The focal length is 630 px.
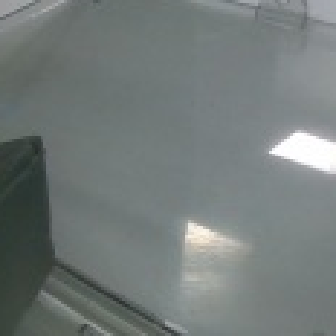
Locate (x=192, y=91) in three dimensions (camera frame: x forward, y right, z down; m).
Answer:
(0.213, 0.009, -0.026)

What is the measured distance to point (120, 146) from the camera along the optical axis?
0.208 meters

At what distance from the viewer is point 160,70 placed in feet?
0.736

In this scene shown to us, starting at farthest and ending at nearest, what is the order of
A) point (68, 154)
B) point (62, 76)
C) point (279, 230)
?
point (62, 76) → point (68, 154) → point (279, 230)

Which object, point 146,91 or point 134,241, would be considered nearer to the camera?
point 134,241

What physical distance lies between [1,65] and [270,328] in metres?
0.157

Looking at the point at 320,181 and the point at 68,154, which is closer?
the point at 320,181

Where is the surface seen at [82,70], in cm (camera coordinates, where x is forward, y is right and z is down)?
(23.8, -3.1, -3.6)

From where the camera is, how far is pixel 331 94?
0.630 feet

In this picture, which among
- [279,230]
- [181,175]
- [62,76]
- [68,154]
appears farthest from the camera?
[62,76]

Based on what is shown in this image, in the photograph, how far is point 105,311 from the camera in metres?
0.122

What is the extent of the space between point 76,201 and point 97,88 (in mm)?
48

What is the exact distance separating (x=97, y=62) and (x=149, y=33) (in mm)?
22

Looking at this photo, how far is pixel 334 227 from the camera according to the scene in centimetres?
16.6

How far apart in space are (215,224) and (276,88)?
0.171ft

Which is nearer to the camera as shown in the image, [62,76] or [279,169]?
[279,169]

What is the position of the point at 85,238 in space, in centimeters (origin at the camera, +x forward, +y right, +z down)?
(19.1, -2.3, 2.0)

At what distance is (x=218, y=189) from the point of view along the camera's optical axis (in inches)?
7.32

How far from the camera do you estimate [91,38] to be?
24.8 cm

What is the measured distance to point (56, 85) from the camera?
9.35 inches

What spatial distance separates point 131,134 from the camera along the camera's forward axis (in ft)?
0.690

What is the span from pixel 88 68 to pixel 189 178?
7.1cm

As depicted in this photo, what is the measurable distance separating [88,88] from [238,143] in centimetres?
6.6
